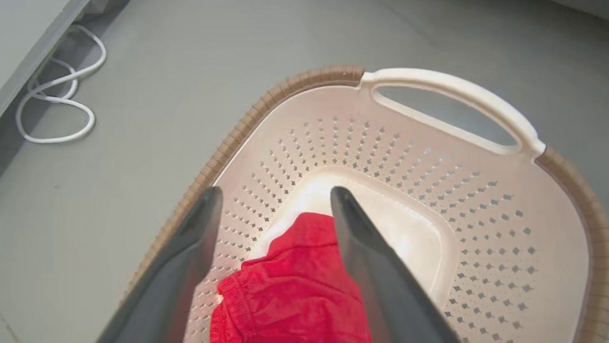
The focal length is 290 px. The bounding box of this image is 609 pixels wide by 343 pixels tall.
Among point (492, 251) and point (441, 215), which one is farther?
point (441, 215)

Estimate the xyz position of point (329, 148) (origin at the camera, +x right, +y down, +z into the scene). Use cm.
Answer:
(2.5, -2.4, 28.7)

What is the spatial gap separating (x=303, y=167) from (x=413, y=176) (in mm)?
106

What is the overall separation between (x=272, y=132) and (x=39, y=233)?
382 millimetres

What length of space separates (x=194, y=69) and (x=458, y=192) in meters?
0.368

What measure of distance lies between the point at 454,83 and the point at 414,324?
0.151m

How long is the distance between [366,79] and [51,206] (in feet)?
1.454

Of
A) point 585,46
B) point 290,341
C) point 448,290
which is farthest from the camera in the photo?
point 585,46

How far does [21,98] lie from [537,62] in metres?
0.735

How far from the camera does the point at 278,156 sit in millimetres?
246

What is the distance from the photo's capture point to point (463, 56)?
35.7 centimetres

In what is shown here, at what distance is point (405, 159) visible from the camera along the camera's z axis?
0.254 metres

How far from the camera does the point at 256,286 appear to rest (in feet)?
0.798

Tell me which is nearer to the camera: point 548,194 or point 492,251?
point 548,194

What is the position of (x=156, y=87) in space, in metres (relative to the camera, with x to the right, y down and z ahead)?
(-0.216, -0.123, 0.398)

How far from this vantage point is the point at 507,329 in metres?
0.193

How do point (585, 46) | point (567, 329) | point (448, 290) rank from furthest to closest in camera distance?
point (585, 46) > point (448, 290) > point (567, 329)

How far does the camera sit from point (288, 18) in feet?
1.332

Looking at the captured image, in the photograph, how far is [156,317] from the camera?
5.8 cm

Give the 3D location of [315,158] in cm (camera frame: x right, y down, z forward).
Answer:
(1.1, -1.3, 29.5)

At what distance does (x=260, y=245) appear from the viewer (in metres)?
0.293

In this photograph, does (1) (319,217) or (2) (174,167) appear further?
(2) (174,167)

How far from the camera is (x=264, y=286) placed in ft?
0.801
